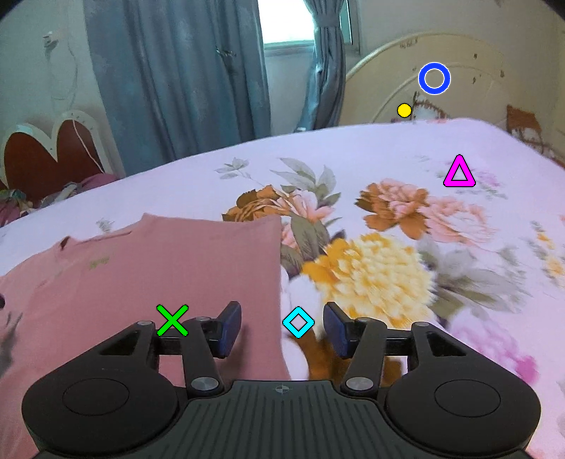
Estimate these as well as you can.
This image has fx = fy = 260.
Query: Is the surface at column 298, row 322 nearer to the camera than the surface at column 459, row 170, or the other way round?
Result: The surface at column 298, row 322
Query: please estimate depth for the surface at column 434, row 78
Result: 1.011 m
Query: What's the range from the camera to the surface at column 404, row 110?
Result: 1.152 m
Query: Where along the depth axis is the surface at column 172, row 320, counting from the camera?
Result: 0.194 m
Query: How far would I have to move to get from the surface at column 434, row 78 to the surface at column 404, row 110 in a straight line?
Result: 0.282 m
